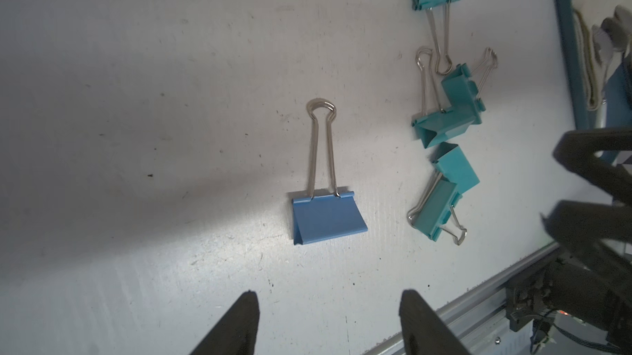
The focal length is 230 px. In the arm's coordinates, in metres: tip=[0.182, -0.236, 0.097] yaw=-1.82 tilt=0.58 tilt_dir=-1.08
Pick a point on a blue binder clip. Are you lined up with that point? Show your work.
Blue binder clip: pixel (327, 217)
Where the gripper would land: (268, 230)
Offset right in the image ~ 0.040 m
Offset up in the image ~ 0.007 m
Image right, in the arm's axes = (cos(yaw), sin(yaw)) = (cos(-1.82), sin(-1.82)) = (-0.247, -0.969)
Image up, in the arm's axes = (-sin(yaw), cos(yaw)) = (0.969, -0.247)
Move = offset right * image right + offset up * image up = 0.040 * (-0.247, -0.969) + 0.007 * (0.969, -0.247) = (-0.003, -0.040) m
Goal = tip + move = (0.182, -0.236) + (-0.003, -0.040) = (0.179, -0.276) m
Length of the move = sqrt((-0.003)**2 + (-0.040)**2) = 0.040 m
Lined up (within 0.02 m)? 0.040 >= 0.02, so no
